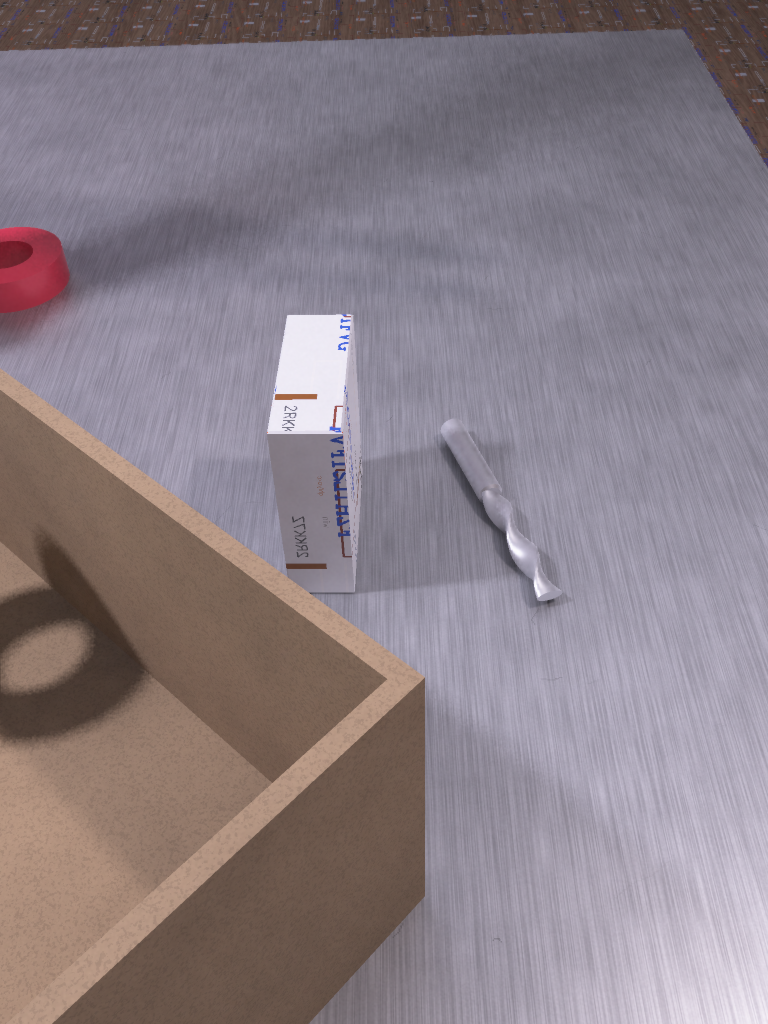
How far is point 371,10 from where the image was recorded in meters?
3.068

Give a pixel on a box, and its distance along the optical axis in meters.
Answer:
[317, 452], 0.362 meters

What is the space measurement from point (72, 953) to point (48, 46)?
3147mm

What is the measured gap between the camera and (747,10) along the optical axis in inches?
117.19

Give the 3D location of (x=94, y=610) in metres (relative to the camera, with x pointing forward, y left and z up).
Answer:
(0.393, 0.114, -0.039)

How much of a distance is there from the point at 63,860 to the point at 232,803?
0.191 ft

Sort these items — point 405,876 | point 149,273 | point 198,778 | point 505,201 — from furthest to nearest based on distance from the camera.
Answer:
point 505,201 → point 149,273 → point 198,778 → point 405,876

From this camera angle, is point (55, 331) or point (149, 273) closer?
point (55, 331)

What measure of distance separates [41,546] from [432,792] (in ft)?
0.594

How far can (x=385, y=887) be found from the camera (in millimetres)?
291

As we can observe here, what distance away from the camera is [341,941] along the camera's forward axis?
285 millimetres

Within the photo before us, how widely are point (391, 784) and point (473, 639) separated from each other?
14.7 cm

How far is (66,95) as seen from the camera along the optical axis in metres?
0.799

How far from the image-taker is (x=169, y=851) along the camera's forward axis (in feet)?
1.097

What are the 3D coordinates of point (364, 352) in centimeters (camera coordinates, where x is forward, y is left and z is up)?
(53.9, 1.1, 8.6)

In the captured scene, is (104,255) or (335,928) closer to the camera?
(335,928)

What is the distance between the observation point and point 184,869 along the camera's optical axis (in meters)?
0.207

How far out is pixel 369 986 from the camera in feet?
0.999
